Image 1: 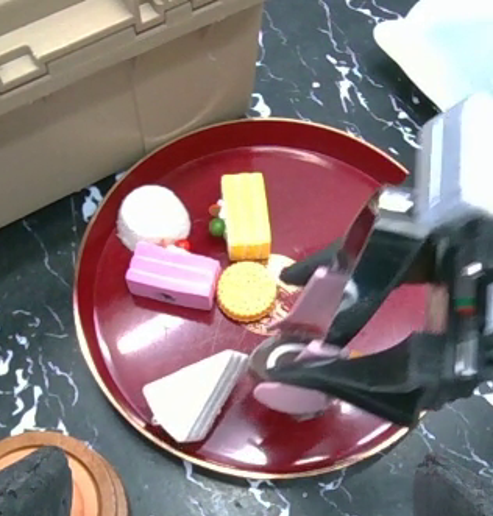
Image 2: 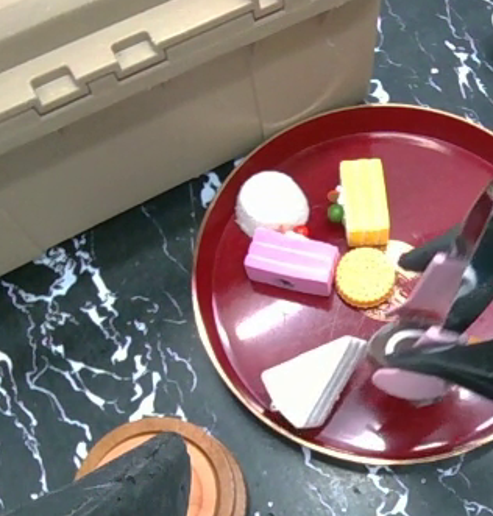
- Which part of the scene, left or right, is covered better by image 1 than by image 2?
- right
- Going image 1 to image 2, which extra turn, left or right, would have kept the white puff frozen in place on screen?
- right
